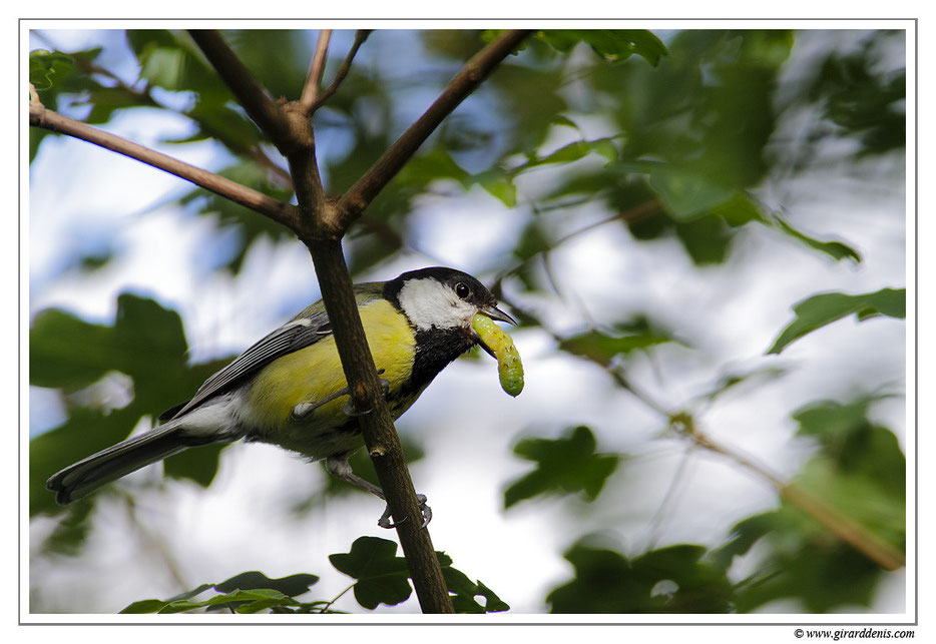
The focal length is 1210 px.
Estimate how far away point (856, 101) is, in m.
0.397
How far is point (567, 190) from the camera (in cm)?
41.6
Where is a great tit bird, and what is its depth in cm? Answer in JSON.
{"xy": [311, 383], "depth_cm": 36.9}
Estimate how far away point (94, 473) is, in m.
0.364
